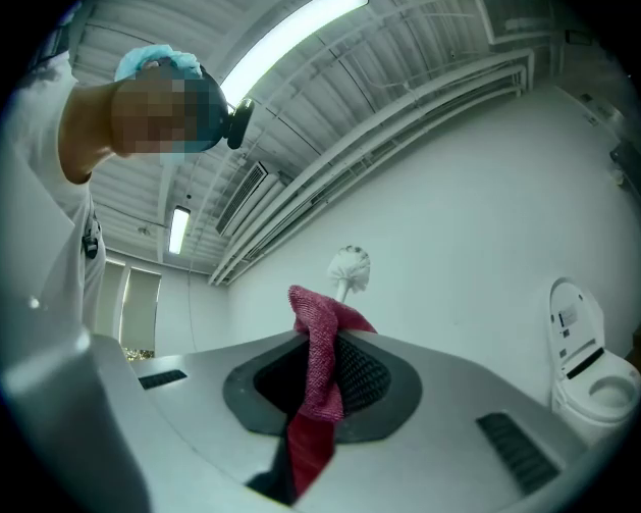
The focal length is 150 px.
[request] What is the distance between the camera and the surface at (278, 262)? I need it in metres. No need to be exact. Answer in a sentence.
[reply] The surface at (278, 262) sits 2.20 metres from the camera.
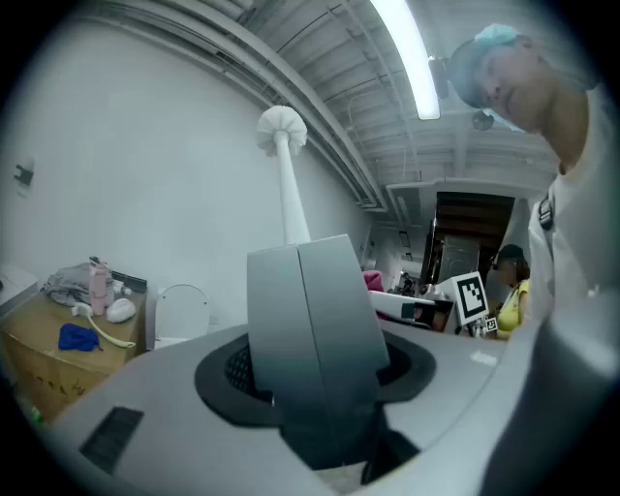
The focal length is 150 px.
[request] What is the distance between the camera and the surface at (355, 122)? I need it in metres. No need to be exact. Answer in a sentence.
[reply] The surface at (355, 122) sits 1.47 metres from the camera.
